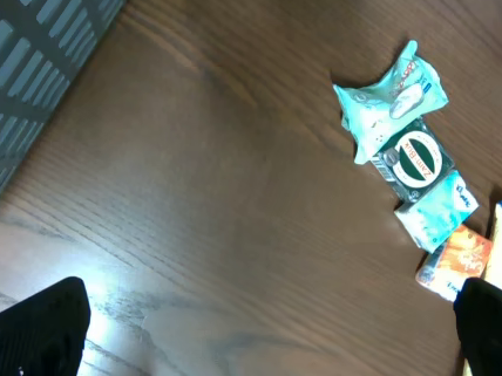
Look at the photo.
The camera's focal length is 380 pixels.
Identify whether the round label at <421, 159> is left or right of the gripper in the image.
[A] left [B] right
[B]
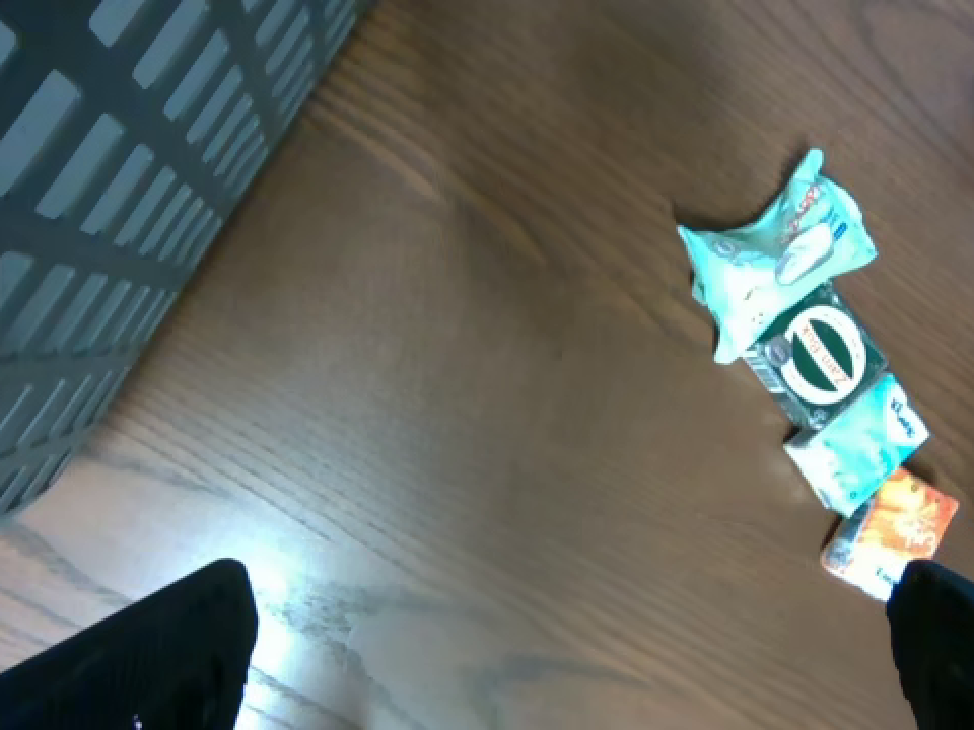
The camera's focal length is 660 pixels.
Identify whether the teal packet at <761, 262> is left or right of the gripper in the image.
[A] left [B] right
[B]
